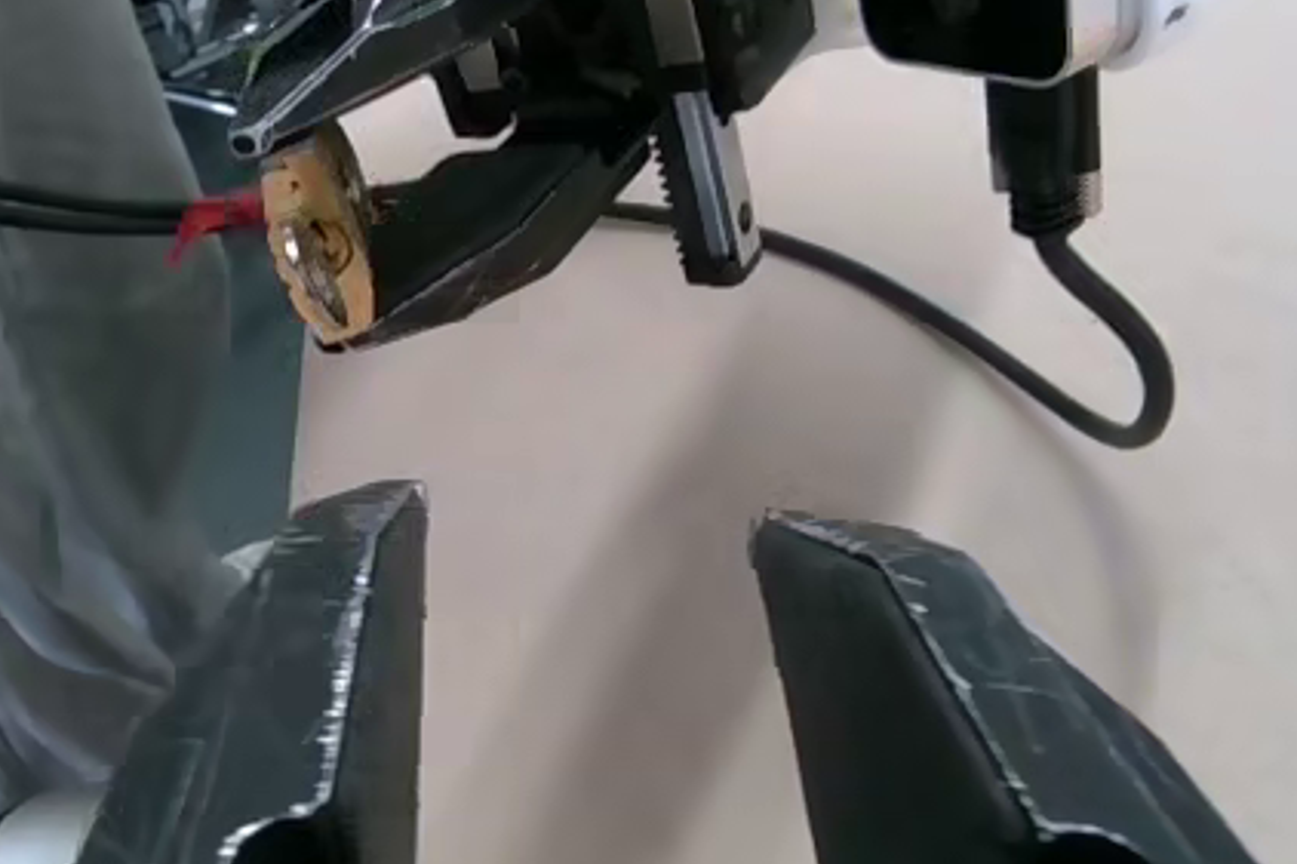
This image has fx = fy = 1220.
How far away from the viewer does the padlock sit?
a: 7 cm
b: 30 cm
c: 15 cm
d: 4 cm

c

